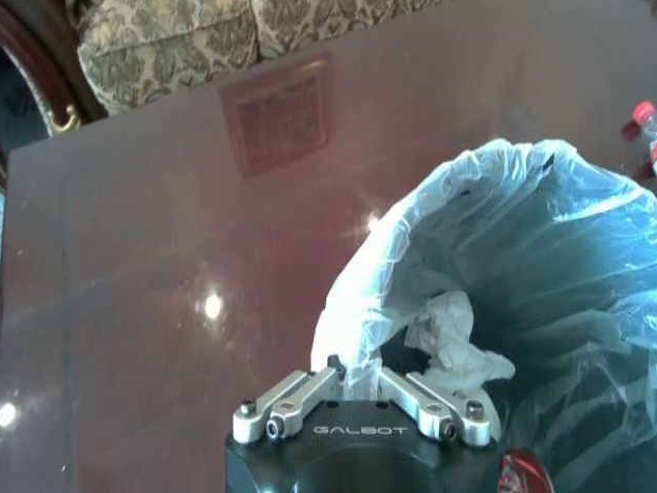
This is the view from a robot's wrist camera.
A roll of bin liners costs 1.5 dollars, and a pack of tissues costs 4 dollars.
From where this photo was taken, how far away is the point at (325, 80)?
Answer: The point at (325, 80) sits about 0.779 m away.
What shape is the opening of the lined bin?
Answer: Round
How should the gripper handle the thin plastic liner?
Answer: Grip it gently by the rim and avoid pulling hard, so that it doesn't tear.
The red can @ (520, 474) — depth?
Answer: It's 0.245 m away.
From the camera, how far is the point at (62, 219)?
Answer: It's about 0.599 m away.
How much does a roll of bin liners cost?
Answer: A roll of bin liners costs 1.5 dollars.
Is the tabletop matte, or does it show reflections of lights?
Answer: It shows bright light reflections
